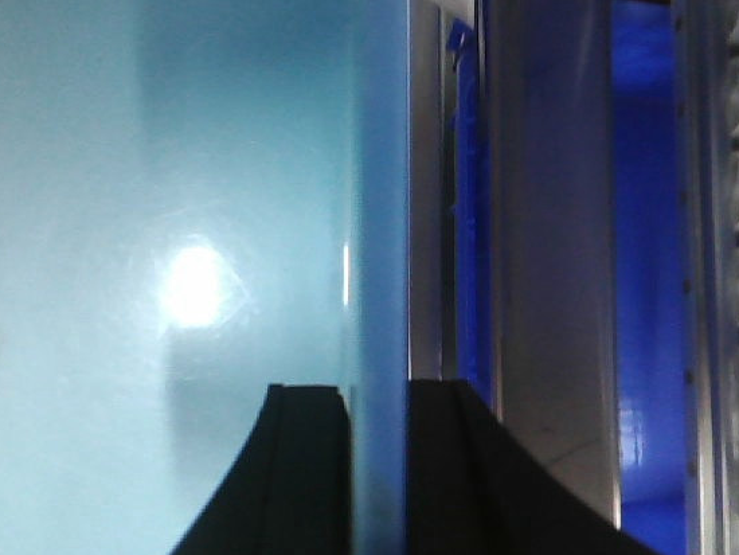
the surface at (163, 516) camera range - 6.7 in.
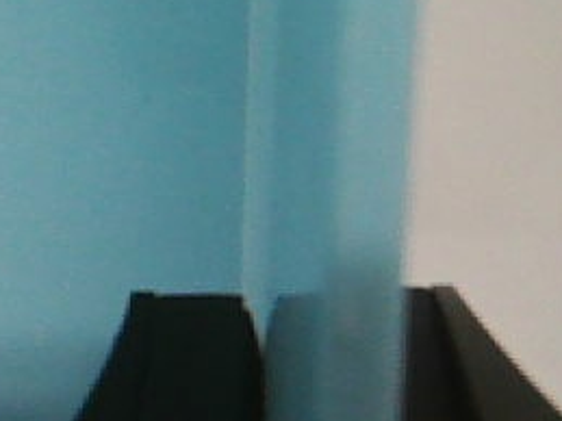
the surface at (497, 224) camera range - 11.7 in.
